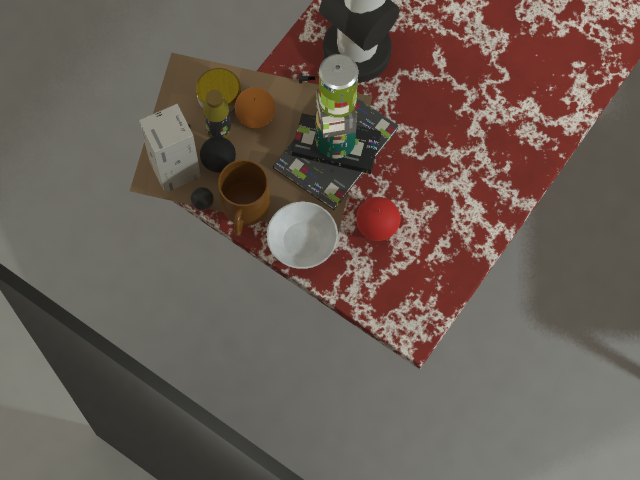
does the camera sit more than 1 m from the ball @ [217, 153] yes
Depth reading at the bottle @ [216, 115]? 2.66 m
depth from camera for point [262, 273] 3.53 m
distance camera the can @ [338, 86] 2.44 m
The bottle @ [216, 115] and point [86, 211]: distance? 1.01 m
